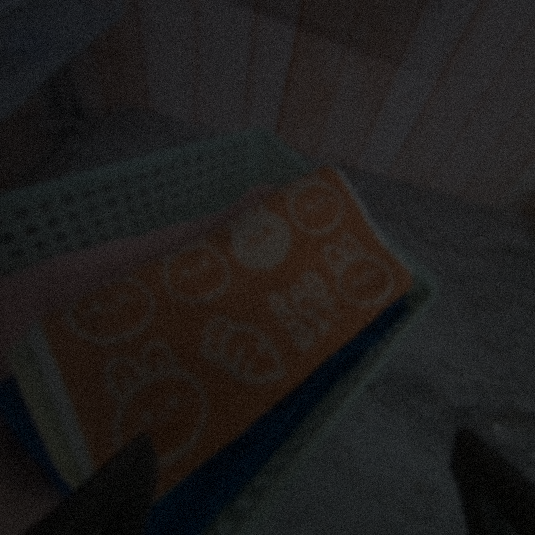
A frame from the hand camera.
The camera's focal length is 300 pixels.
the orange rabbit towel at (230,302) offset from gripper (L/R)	5 centimeters left.
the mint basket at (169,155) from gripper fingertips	27 centimeters.
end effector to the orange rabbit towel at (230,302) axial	13 centimeters.
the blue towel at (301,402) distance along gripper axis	12 centimeters.
